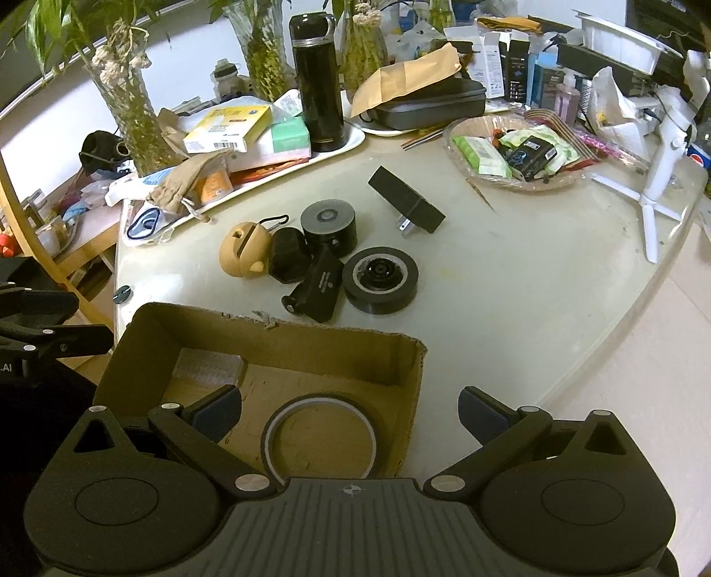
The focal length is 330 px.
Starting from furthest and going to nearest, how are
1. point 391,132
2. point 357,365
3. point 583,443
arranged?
point 391,132, point 357,365, point 583,443

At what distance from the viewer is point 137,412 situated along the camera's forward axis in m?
0.24

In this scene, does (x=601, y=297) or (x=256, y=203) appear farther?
(x=256, y=203)

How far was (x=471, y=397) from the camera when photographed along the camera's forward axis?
11.4 cm

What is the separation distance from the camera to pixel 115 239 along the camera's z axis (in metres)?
0.68

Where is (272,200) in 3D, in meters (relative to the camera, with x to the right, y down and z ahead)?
(-0.112, -0.155, 0.450)

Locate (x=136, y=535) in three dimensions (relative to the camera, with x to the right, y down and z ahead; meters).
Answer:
(-0.034, 0.036, 0.035)

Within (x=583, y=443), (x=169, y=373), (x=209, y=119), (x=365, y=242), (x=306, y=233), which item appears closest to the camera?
(x=583, y=443)

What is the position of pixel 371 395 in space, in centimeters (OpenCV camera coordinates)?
(1.6, 6.9, 25.8)

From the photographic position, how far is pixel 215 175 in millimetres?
415

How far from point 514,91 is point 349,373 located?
731mm

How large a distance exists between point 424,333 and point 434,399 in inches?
2.48

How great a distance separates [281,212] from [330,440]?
0.31 m

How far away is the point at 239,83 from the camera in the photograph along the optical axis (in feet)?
2.47

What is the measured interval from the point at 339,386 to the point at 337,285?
0.10 metres

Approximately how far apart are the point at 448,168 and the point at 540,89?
0.37 meters

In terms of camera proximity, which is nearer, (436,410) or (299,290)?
(436,410)

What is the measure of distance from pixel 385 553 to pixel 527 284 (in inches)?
13.15

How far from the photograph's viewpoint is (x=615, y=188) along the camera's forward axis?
0.39m

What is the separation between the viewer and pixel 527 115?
0.49 m

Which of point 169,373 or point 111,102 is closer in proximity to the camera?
point 169,373

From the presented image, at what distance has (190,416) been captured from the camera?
9.1 cm

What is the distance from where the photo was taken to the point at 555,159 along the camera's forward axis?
0.40m
